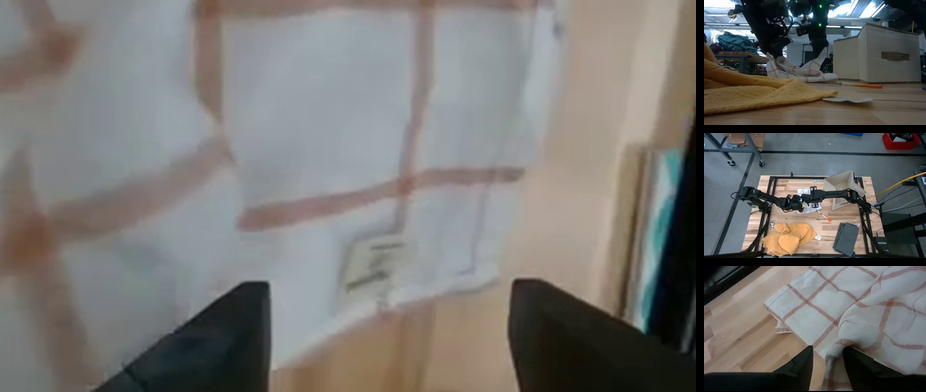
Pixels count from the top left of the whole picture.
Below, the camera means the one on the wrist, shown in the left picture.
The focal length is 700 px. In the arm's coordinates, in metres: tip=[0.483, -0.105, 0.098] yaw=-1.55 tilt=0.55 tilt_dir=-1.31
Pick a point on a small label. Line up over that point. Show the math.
Small label: pixel (372, 264)
Spot straight below the gripper: (179, 197)
Gap right in the image ≈ 0.066 m
Gap up in the image ≈ -0.031 m
Image right, in the arm's axes = (cos(yaw), sin(yaw)) = (cos(-1.55), sin(-1.55)) = (0.021, -1.000)
Image up, in the arm's axes = (-sin(yaw), cos(yaw)) = (1.000, 0.021)
Move = gap right * image right + gap up * image up = 0.066 * (0.021, -1.000) + (-0.031) * (1.000, 0.021) = (-0.030, -0.067) m
Goal = tip + move = (0.483, -0.105) + (-0.030, -0.067) = (0.453, -0.172) m
Distance to move = sqrt((-0.030)^2 + (-0.067)^2) = 0.073 m
Lined up before the move (within 0.02 m)? 0.073 >= 0.02, so no
